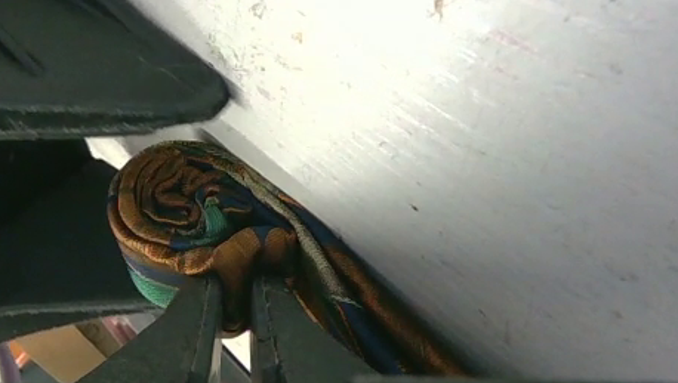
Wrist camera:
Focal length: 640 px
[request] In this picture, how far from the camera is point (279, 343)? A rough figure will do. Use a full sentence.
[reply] From where the picture was taken, point (279, 343) is about 9 cm away.
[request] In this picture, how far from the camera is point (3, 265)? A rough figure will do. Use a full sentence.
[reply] From where the picture was taken, point (3, 265) is about 17 cm away.
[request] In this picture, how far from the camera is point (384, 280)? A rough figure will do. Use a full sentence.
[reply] From where the picture was taken, point (384, 280) is about 13 cm away.
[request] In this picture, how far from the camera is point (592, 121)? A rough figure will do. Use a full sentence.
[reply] From where the picture was taken, point (592, 121) is about 7 cm away.
